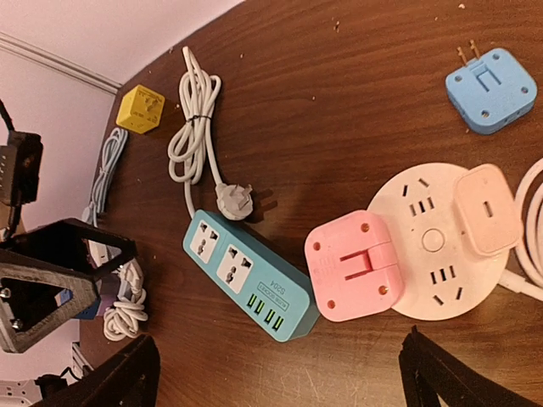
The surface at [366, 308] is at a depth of 159 mm.
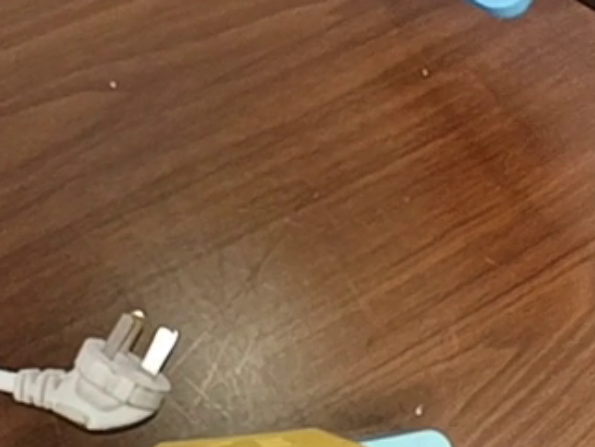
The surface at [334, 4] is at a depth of 306 mm.
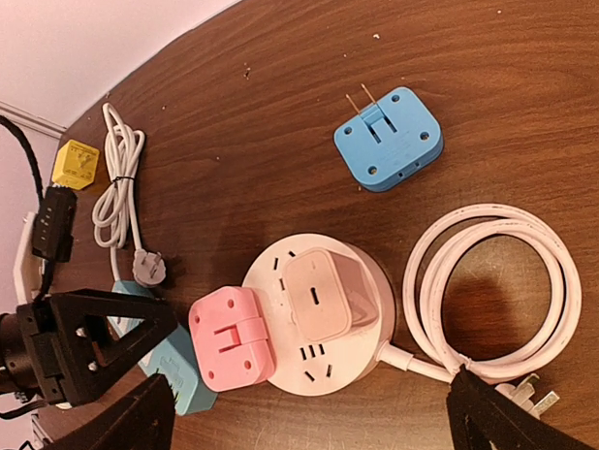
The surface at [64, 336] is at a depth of 148 mm.
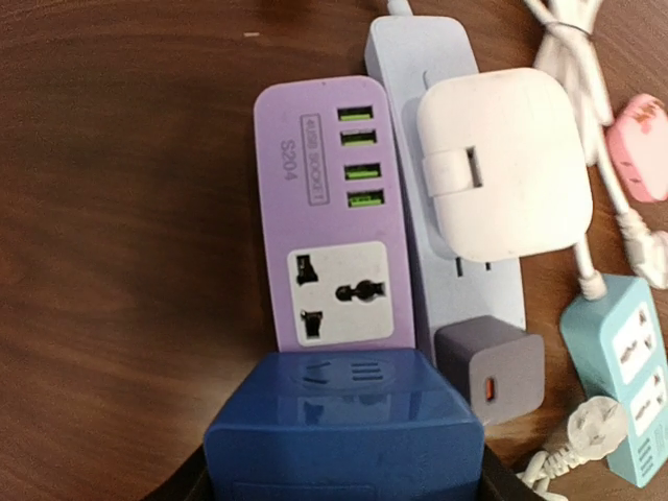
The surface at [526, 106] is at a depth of 96 mm.
